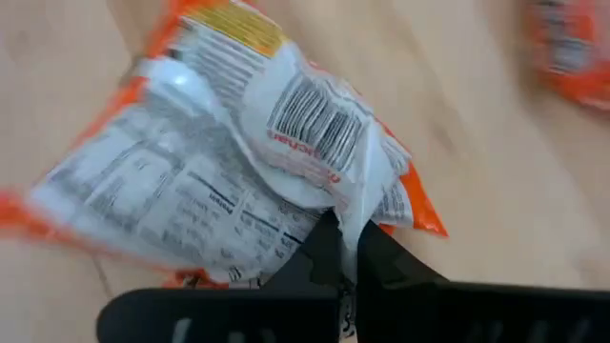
Input: What's the depth of the spot at pixel <214, 57> in this frame? Round it.
Output: 11cm
Input: Would you say the spot at pixel <378, 66> sits under 30cm away from the camera? (Y/N)
Output: Y
Input: Which sits further from the lens, the spot at pixel <496, 197> or the spot at pixel <52, 253>?
Output: the spot at pixel <496, 197>
